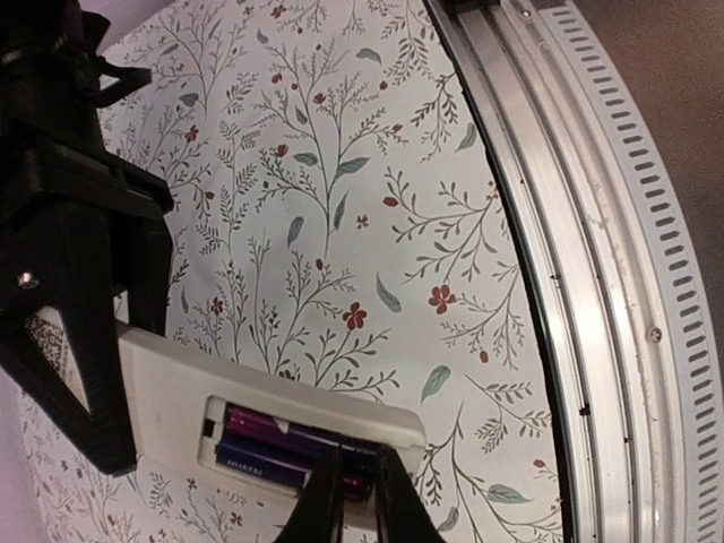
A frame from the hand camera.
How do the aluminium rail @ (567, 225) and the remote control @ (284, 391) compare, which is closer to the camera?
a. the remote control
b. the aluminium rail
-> a
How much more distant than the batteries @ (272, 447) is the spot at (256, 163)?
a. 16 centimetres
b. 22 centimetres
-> b
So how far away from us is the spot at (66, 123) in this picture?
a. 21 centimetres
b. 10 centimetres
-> b
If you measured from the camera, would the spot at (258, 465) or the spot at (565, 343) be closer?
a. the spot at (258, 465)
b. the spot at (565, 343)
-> a
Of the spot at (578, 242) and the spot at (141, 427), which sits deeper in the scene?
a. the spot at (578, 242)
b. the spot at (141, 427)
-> a
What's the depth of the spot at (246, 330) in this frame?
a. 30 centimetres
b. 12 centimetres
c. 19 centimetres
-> a
